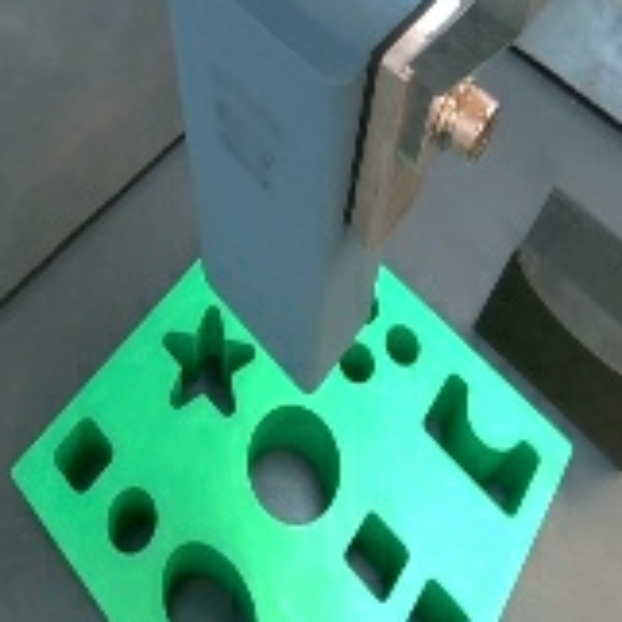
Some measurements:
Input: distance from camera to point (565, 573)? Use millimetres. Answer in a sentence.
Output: Along the camera's viewing axis, point (565, 573) is 402 mm out.
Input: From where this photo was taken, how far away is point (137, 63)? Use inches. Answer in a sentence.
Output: Point (137, 63) lies at roughly 17.7 in from the camera.
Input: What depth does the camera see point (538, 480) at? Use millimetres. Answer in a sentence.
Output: Point (538, 480) sits 369 mm from the camera.
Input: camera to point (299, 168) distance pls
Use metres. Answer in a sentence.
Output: Point (299, 168) sits 0.130 m from the camera.
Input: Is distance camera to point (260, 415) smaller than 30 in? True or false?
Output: True.
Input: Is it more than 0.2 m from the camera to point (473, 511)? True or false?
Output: True.
